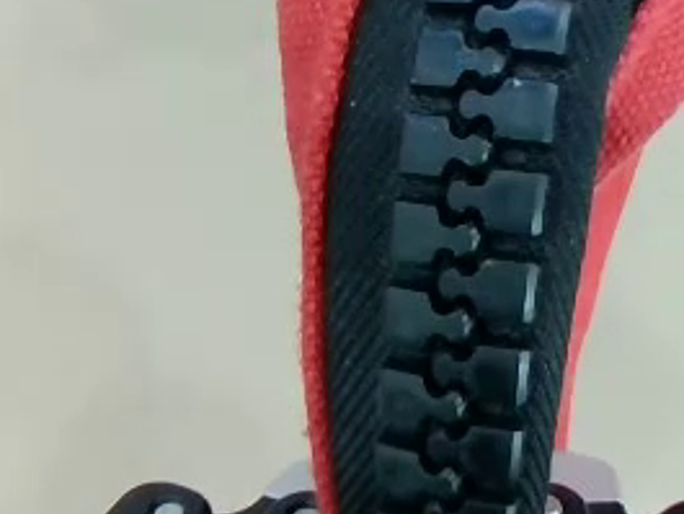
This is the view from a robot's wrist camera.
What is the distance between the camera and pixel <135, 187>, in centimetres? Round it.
36 cm

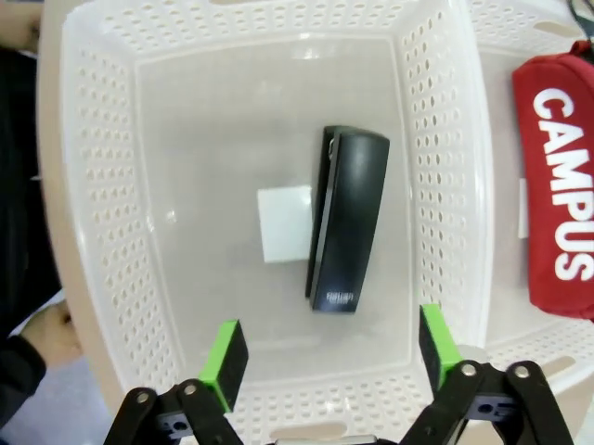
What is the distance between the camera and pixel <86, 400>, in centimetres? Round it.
122 cm

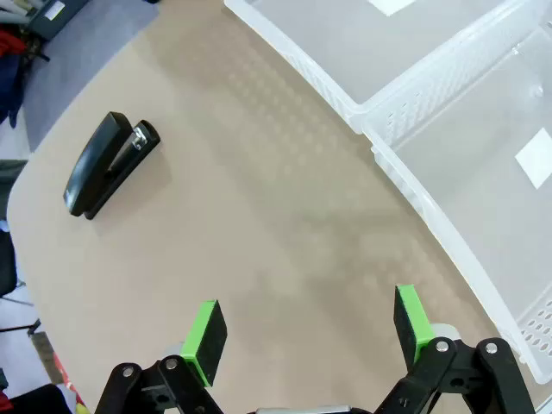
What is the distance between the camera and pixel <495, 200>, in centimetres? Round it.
21 cm

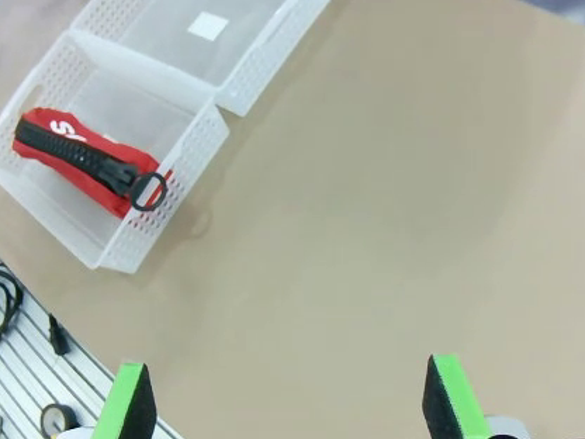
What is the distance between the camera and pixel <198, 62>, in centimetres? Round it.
61 cm

